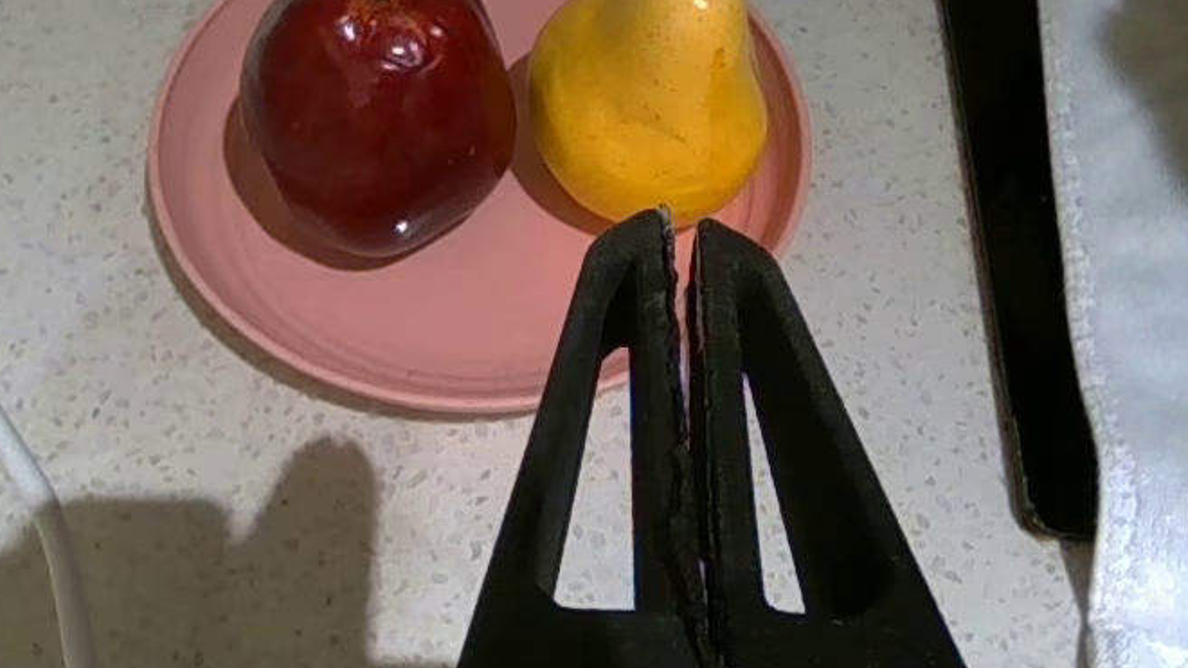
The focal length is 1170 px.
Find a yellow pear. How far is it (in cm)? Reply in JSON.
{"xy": [648, 99], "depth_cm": 31.1}
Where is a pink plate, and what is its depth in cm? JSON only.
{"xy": [425, 334], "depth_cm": 33.2}
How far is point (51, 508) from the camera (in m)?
0.30
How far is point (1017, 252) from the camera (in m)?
0.37
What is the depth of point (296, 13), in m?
0.29
